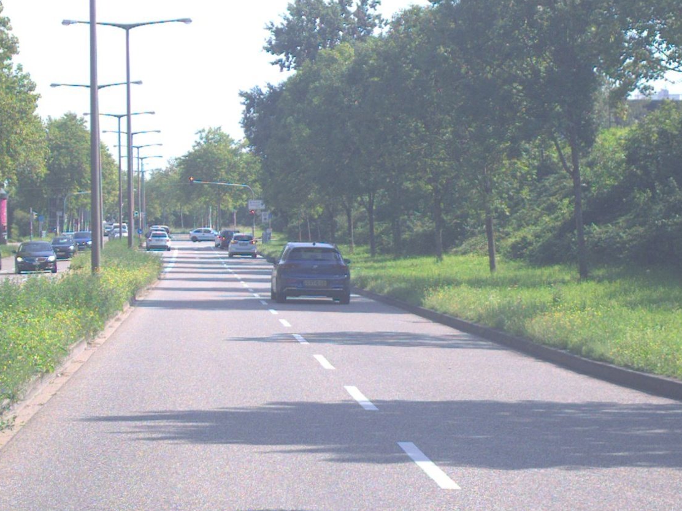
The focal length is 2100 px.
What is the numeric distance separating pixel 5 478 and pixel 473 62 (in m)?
37.7

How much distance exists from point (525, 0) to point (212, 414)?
30207 mm

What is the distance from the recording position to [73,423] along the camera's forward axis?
1698cm

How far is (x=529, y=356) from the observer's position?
2846 cm

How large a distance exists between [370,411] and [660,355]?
551 cm

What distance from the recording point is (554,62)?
5052 cm

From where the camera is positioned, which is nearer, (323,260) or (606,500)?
(606,500)

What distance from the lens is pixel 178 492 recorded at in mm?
12589

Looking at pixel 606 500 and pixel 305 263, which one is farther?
pixel 305 263

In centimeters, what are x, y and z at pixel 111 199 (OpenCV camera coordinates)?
(-554, -135, 5065)

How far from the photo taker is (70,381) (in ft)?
70.3

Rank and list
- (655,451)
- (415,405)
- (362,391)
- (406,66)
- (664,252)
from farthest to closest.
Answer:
1. (406,66)
2. (664,252)
3. (362,391)
4. (415,405)
5. (655,451)

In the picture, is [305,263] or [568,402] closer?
[568,402]

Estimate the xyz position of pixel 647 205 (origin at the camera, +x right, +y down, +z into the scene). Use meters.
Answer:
(9.32, -1.51, 64.09)

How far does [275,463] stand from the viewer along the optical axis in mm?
14300

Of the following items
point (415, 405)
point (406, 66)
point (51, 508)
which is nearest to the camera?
point (51, 508)

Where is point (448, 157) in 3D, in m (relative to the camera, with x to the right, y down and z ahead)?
(3.40, -3.08, 66.50)

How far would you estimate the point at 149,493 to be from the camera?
12539 millimetres

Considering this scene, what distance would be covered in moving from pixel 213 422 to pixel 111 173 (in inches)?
1329

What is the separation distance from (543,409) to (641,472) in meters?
5.22

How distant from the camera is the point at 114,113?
5072 centimetres

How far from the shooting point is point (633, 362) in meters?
23.9

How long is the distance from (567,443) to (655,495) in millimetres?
3186
